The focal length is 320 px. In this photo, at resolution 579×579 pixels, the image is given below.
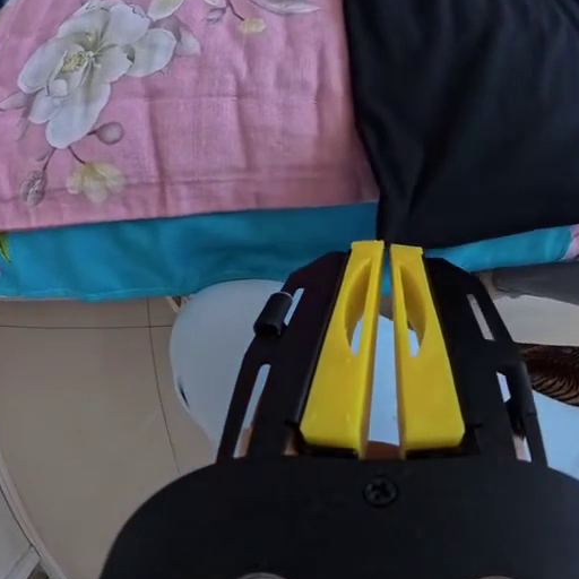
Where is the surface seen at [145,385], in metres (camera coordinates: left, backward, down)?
(0.376, -0.786, 0.243)

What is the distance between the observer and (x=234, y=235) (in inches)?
10.63

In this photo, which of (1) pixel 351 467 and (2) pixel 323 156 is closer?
(1) pixel 351 467

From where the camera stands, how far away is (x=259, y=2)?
0.222m

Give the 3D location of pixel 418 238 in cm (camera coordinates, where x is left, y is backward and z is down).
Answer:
(-11.9, -27.6, -4.7)

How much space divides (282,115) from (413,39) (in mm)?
162

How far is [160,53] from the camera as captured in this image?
21.3cm

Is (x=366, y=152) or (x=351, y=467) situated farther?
(x=366, y=152)

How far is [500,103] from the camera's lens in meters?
0.245

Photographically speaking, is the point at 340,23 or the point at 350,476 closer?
the point at 350,476

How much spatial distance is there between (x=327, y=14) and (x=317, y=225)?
20.5cm

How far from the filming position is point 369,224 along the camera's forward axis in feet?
0.902

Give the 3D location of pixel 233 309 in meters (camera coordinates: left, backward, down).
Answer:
(0.044, -0.253, 0.016)

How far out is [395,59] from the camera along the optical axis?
9.16 inches

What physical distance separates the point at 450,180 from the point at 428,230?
0.052 meters

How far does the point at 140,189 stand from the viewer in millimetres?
235

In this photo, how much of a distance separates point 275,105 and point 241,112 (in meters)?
0.028

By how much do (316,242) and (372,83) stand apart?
15.1cm

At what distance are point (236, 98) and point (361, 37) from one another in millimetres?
130

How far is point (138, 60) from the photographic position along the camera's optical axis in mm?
211

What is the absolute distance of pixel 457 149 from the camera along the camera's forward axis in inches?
9.73
